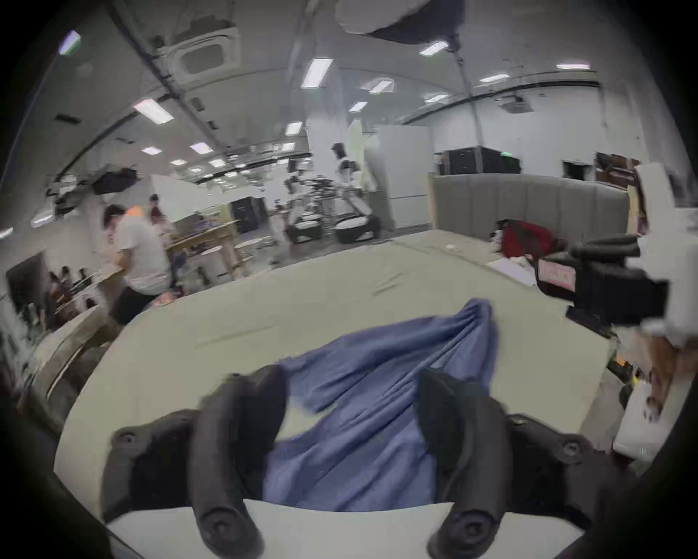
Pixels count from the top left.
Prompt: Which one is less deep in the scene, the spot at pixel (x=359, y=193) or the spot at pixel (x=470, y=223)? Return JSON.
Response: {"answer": "spot at pixel (x=470, y=223)"}

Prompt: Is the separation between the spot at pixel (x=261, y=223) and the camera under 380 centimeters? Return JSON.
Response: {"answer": false}

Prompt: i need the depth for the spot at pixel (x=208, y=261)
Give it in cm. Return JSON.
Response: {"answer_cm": 234}

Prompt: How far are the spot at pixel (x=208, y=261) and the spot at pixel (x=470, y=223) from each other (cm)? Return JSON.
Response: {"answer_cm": 288}

